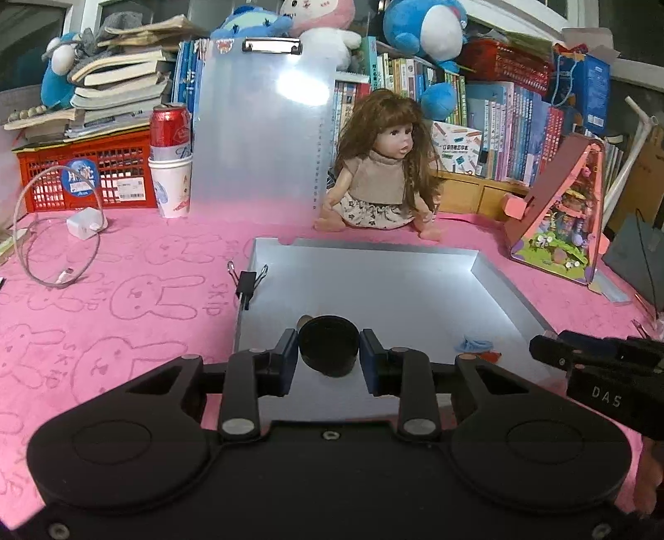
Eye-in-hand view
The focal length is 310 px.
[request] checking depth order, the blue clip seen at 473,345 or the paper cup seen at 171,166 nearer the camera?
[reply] It's the blue clip.
